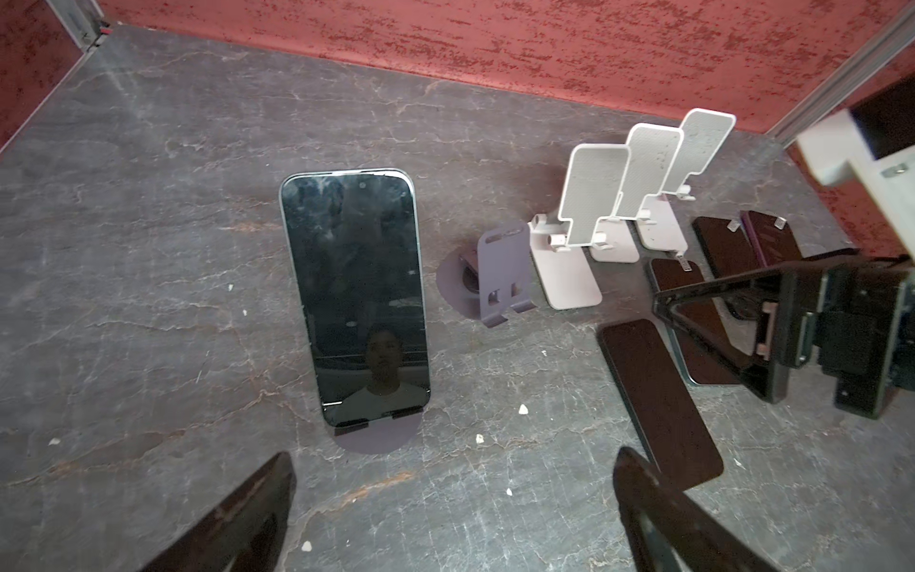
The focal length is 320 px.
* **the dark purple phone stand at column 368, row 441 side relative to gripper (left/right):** Left.
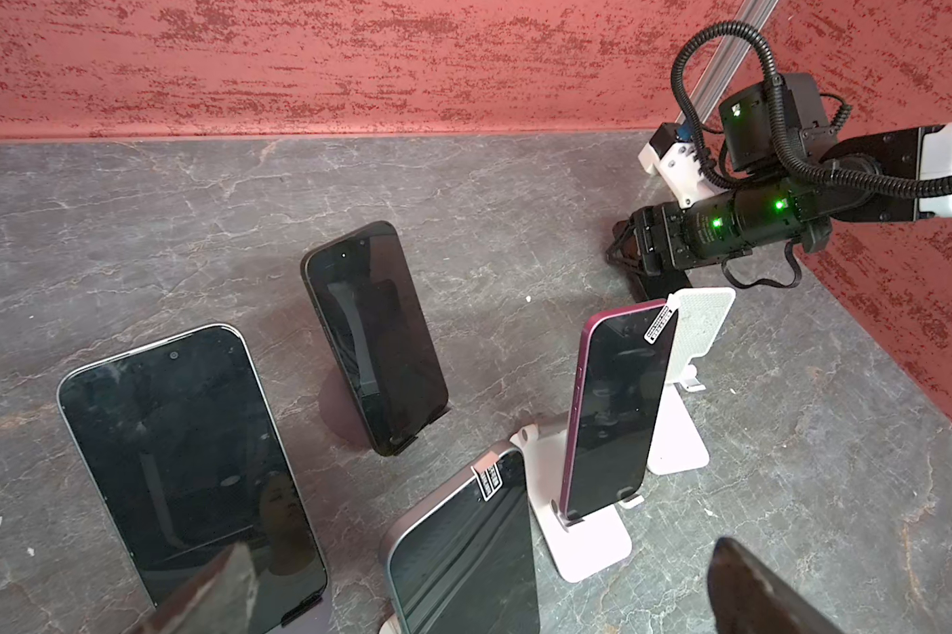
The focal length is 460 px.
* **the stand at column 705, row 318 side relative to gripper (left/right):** Right.
